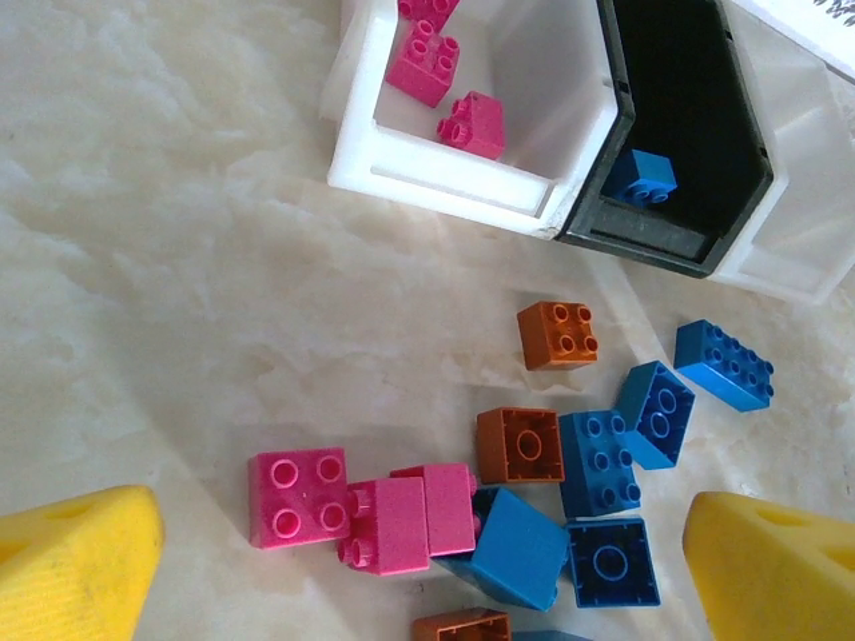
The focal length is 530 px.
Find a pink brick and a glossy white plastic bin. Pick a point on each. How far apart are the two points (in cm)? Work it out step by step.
Pink brick: at (298, 488), depth ≈ 18.3 cm
Glossy white plastic bin: at (532, 54), depth ≈ 29.7 cm
Gap in the image plane ≈ 23.6 cm
Depth gap = 29.7 - 18.3 = 11.4 cm
Total distance = √(gap in the image plane² + depth gap²) = √(23.6² + 11.4²) = 26.2 cm
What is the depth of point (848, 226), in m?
0.356
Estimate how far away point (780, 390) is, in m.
0.369
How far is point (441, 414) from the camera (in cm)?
24.0
